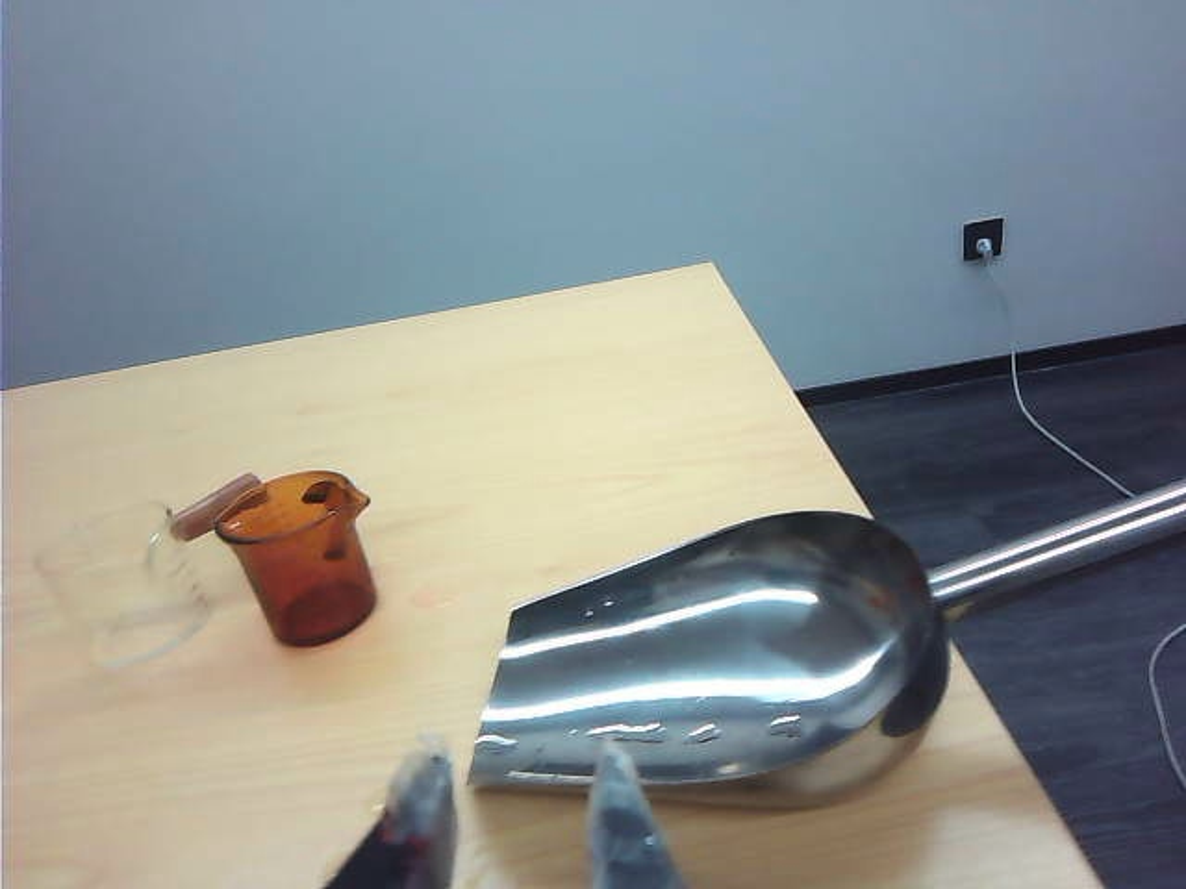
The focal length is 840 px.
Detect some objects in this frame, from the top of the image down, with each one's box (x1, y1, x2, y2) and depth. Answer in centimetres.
black wall socket: [964, 217, 1004, 261], 189.2 cm
amber glass cup: [215, 470, 376, 646], 36.5 cm
metal scoop: [469, 482, 1186, 806], 29.3 cm
clear glass cup: [35, 502, 209, 667], 38.4 cm

